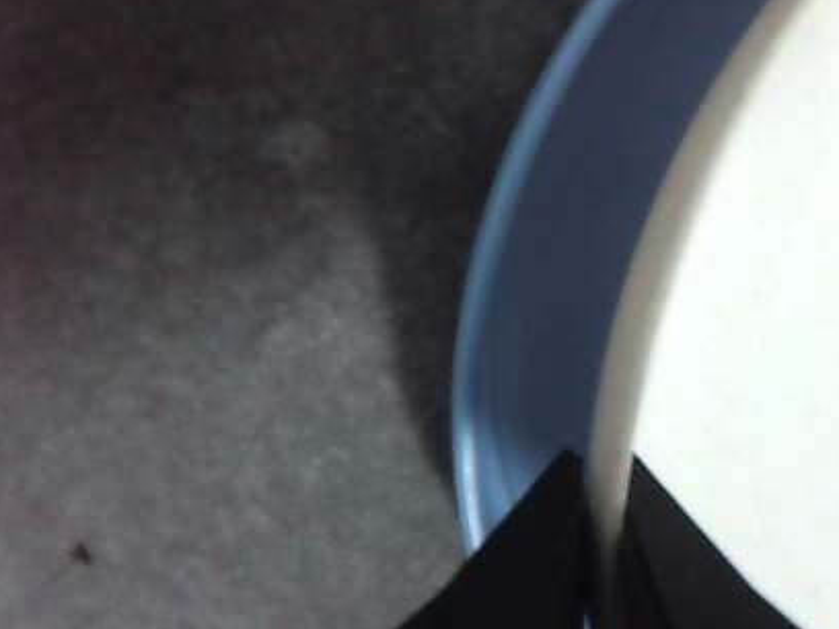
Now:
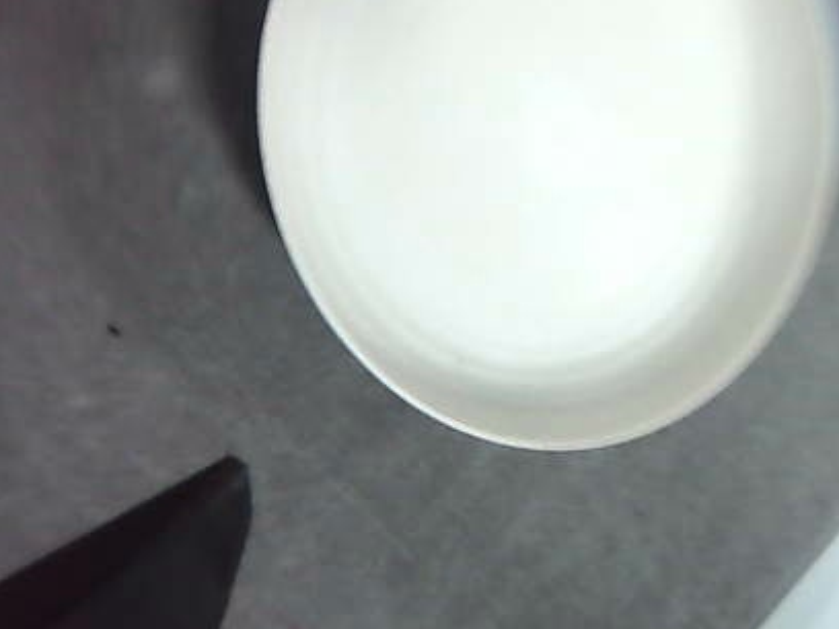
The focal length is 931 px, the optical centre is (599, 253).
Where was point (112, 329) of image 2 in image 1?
[80, 551]
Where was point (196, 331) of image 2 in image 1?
[225, 563]
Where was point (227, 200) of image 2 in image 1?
[340, 351]
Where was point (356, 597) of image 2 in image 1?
out of view
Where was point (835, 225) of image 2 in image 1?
out of view
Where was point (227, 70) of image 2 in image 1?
[405, 135]
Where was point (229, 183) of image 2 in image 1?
[351, 325]
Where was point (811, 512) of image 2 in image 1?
out of view
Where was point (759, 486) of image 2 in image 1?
out of view
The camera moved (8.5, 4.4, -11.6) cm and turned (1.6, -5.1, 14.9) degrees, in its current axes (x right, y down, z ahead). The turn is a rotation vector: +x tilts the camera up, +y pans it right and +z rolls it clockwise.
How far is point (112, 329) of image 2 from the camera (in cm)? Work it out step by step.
Match in image 1: (80, 551)
Lens distortion: small
With the camera's turn undone = (80, 551) rotated by (-1.6, 5.1, -14.9) degrees = (271, 677)
Disparity in y = 677 - 329 = 348 px
Pixels from centre = 677 - 253 = 424 px
Depth = (focal length × move down - pixels from centre × move ahead) / disparity = (931 × 4.4 - 424 × (-11.6)) / 348 = (4096.4 - (-4918.4)) / 348 = 9014.8 / 348 = 25.9 cm
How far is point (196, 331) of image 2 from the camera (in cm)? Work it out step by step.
Match in image 1: (225, 563)
Lens distortion: small
With the camera's turn undone = (225, 563) rotated by (-1.6, 5.1, -14.9) degrees = (407, 657)
Disparity in y = 657 - 331 = 326 px
Pixels from centre = 657 - 253 = 404 px
Depth = (focal length × move down - pixels from centre × move ahead) / disparity = (931 × 4.4 - 404 × (-11.6)) / 326 = (4096.4 - (-4686.4)) / 326 = 8782.8 / 326 = 26.9 cm
